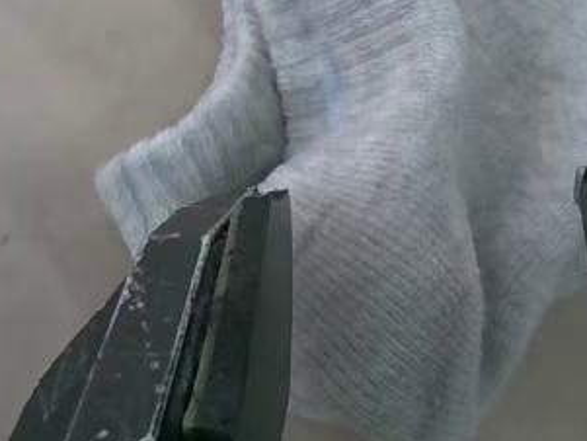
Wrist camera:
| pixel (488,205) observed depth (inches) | 5.2 |
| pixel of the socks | (453,149) |
